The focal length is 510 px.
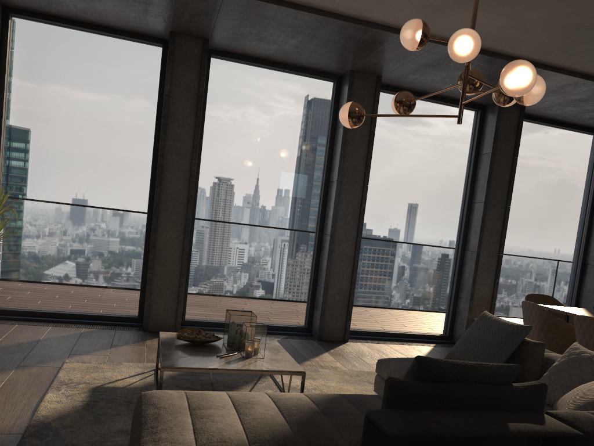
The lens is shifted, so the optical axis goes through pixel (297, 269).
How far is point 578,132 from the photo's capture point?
268 inches

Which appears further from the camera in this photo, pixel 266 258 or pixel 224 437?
pixel 266 258

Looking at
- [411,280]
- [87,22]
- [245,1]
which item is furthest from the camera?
[411,280]

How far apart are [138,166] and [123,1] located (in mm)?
1565

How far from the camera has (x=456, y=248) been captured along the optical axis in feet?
21.4

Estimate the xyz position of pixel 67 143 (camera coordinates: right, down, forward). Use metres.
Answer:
(-2.31, -1.28, 5.16)

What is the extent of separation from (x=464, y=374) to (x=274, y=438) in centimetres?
85

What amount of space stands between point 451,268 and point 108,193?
4178mm

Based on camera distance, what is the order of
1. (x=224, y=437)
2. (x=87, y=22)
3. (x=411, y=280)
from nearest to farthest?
(x=224, y=437)
(x=87, y=22)
(x=411, y=280)

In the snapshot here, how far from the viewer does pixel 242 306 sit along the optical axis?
5843 millimetres

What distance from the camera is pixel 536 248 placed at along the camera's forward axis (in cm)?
684

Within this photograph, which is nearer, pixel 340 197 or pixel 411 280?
pixel 340 197

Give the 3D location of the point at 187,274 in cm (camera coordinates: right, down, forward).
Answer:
(-119, 5, 560)

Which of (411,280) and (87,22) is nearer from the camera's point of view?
(87,22)

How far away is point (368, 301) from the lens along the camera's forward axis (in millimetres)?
6265

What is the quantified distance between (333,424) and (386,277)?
4075 millimetres

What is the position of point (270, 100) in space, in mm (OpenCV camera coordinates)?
(-292, -1877, 5667)

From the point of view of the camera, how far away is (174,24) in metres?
4.83

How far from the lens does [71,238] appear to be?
5274 millimetres

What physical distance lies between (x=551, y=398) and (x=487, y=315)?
944 millimetres

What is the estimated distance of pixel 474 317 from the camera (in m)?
6.38

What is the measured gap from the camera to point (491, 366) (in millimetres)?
2243

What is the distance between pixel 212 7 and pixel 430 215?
3.48 m
